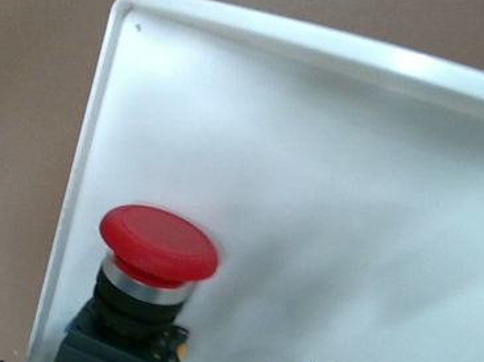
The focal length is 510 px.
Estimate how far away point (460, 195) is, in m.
0.158
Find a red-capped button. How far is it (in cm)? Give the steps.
Position in the image: (160, 249)
Opposite edges: (102, 220), (210, 274)
Span in pixels = √((210 − 102)² + (274 − 220)²) = 121 px
Actual span ≈ 3.8 cm
Depth = focal length × actual span / span in pixels = 510 × 3.8 / 121 = 16.0 cm
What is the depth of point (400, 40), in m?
0.290
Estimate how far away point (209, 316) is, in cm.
18.2
